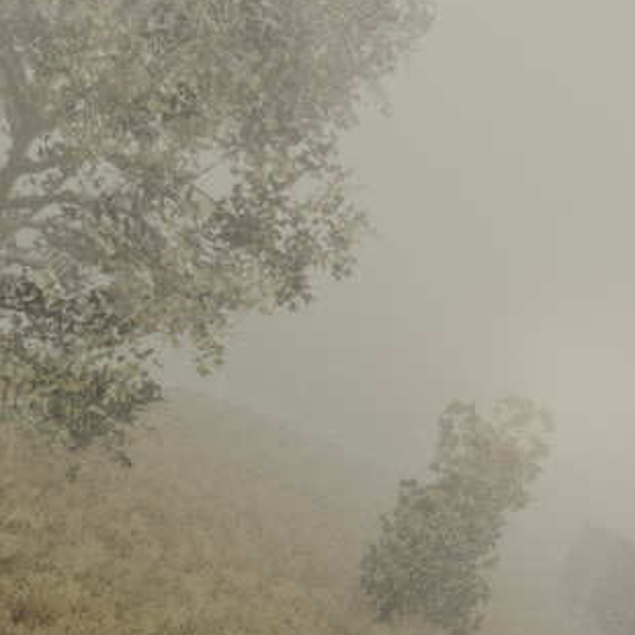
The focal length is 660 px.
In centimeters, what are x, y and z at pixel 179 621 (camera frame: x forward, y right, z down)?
(1200, -219, 518)

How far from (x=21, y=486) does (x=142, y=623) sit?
183 inches

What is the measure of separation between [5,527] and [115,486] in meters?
4.17

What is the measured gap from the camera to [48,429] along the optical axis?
47.8 feet

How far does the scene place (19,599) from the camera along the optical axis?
11.0m

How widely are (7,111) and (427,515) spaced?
13.4m

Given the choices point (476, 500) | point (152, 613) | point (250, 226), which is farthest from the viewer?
point (476, 500)

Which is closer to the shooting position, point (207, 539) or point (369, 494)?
point (207, 539)

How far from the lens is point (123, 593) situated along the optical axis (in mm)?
12758

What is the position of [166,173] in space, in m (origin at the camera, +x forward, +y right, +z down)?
(12.32, -2.52, -2.57)

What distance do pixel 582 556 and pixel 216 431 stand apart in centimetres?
2155

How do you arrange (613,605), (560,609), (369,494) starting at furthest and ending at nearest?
1. (369,494)
2. (560,609)
3. (613,605)

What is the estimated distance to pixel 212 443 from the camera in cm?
2942

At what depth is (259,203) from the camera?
11.8 meters

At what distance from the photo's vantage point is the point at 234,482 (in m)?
24.6

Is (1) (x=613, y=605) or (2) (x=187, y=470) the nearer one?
(2) (x=187, y=470)

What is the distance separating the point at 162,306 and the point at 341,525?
17.4 metres

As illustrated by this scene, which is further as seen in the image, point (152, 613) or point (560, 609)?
point (560, 609)
